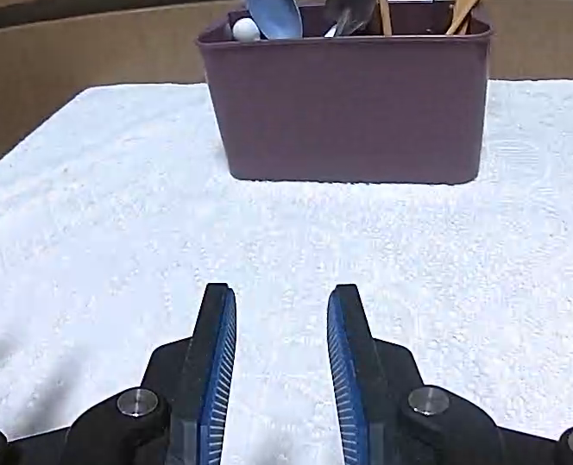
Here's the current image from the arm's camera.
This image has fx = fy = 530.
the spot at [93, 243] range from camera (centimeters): 34.0
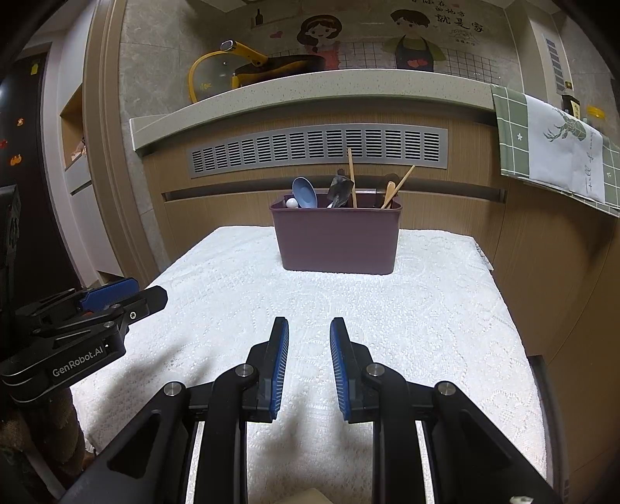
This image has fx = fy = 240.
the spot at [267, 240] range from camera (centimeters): 48.4
